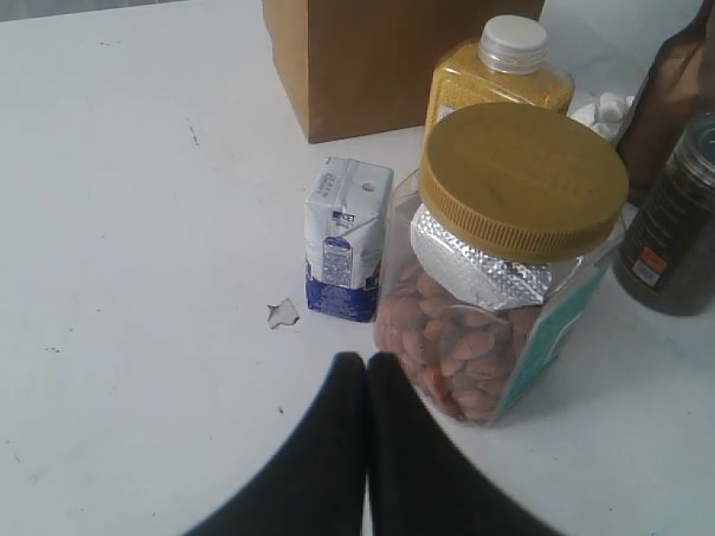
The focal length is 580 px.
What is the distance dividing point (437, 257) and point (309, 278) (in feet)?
0.383

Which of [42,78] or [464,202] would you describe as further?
[42,78]

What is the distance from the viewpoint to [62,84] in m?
0.548

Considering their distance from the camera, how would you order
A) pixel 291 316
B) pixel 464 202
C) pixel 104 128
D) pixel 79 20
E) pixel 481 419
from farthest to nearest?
pixel 79 20 > pixel 104 128 > pixel 291 316 > pixel 481 419 > pixel 464 202

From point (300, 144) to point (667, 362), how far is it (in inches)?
12.86

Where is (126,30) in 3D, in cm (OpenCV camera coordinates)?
(-24.9, -25.6, 62.1)

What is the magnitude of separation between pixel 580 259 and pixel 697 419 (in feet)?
0.573

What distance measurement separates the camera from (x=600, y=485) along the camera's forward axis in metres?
0.326

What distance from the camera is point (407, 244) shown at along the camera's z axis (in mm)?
289

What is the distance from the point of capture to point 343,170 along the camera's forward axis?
0.337 metres

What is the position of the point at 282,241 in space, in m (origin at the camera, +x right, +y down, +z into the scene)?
(-0.056, -0.019, 0.430)

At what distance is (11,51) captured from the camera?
1.909ft

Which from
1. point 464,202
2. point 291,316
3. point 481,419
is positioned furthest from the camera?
point 291,316

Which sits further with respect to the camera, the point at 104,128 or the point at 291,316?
the point at 104,128

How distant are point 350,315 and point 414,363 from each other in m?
0.059

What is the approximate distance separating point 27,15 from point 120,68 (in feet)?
0.772

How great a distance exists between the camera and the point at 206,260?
0.414 m

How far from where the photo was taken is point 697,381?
0.375 meters

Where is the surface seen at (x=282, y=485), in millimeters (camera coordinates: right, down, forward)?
(-9, 27, 73)

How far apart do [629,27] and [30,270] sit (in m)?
0.687

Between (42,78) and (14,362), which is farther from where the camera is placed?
(42,78)

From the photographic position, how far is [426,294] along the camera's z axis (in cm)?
29.7

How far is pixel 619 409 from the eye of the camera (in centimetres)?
35.8
